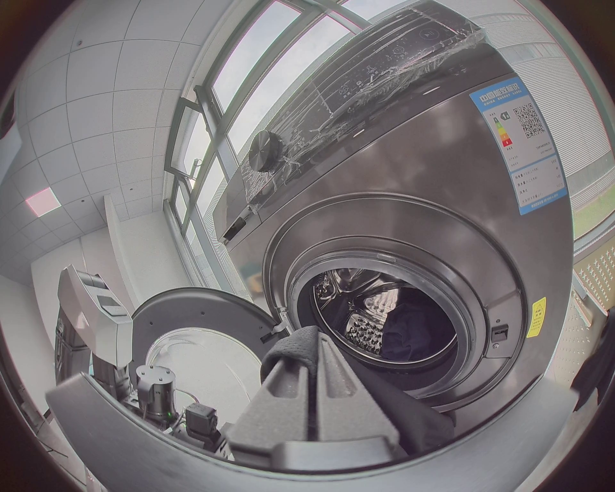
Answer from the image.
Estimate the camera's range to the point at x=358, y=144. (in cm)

14 cm.

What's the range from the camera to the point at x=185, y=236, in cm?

322 cm.

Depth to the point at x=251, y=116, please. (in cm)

119 cm.

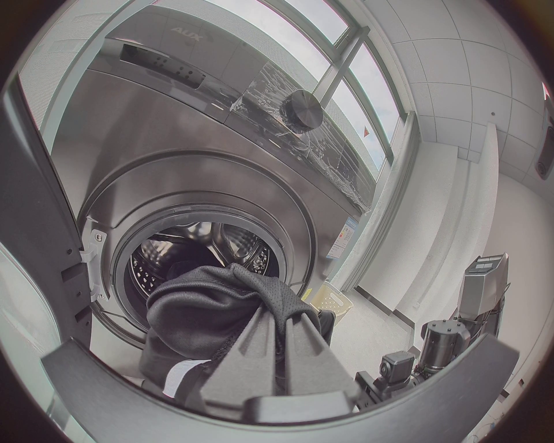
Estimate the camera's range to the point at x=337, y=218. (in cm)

31 cm.

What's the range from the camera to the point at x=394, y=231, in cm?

187 cm.

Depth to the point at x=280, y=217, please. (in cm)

25 cm.

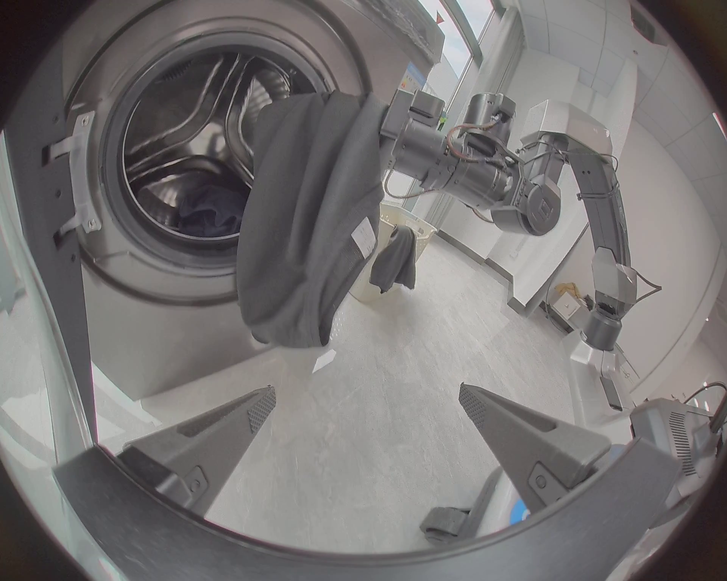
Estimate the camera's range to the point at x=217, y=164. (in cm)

35 cm.

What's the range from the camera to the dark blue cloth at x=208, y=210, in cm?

31 cm.

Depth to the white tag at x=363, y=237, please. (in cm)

16 cm.

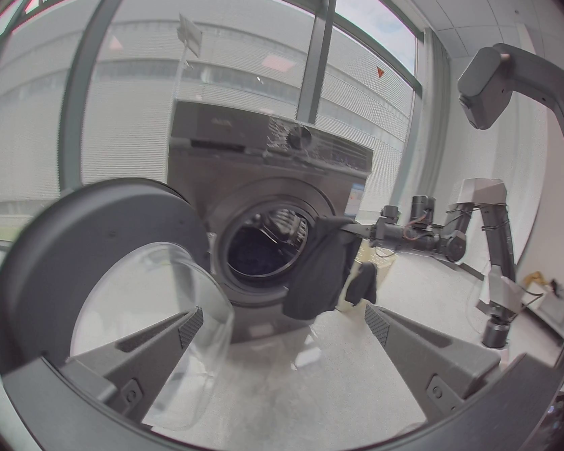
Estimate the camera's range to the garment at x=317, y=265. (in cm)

42 cm.

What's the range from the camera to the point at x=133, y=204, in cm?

15 cm.

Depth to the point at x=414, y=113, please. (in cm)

148 cm.

